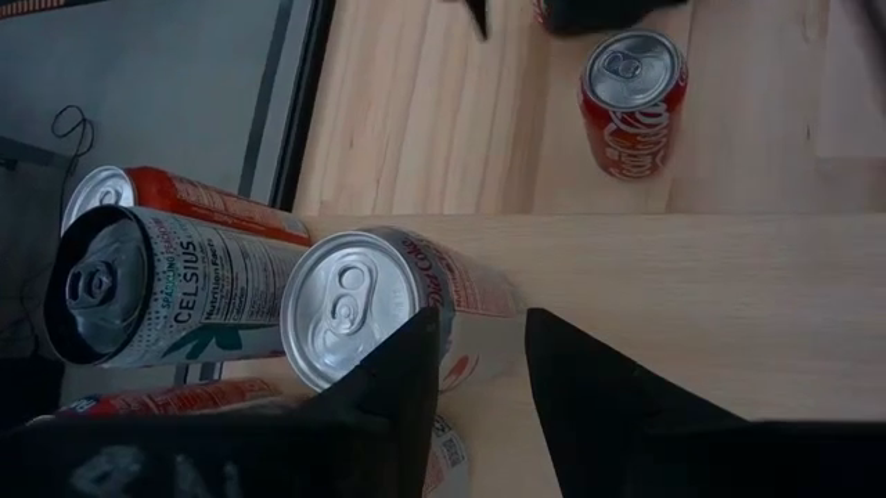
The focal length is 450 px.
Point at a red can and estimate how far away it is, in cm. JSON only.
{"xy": [634, 78], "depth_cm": 26.6}
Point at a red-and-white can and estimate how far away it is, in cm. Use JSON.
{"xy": [143, 186], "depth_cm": 20.3}
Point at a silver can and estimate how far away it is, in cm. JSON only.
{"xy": [377, 274], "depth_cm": 14.8}
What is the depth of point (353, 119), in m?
0.494
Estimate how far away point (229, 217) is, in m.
0.233
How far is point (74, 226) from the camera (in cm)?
15.3
